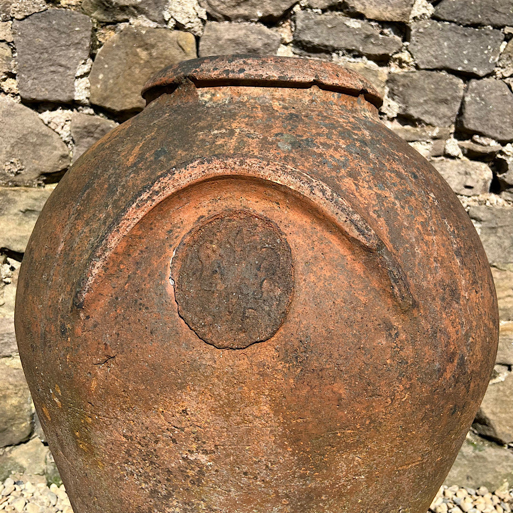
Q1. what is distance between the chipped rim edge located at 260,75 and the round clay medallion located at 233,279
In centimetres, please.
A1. That's roughly 26.4 cm.

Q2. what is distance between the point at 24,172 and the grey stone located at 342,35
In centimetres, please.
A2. That's roughly 58.3 cm.

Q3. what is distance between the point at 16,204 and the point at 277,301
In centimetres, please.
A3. That's roughly 61.5 cm.

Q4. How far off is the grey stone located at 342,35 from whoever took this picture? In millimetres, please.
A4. Around 1334 mm.

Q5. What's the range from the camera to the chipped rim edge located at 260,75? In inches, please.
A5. Roughly 37.0 in.

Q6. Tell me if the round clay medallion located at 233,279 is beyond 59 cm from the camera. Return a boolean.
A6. True

